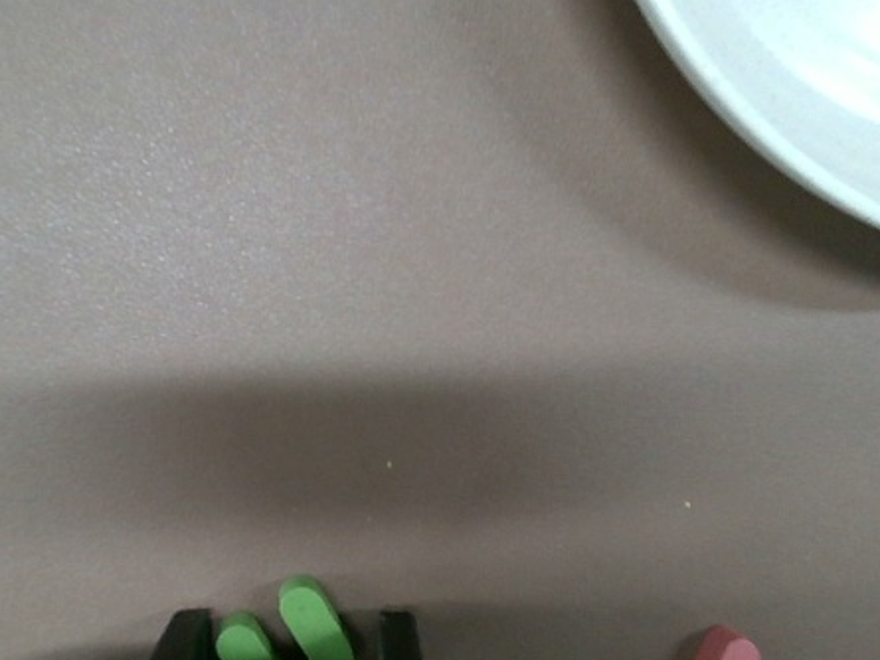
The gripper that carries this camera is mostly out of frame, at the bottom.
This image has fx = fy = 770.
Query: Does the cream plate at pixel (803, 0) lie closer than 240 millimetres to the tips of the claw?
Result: yes
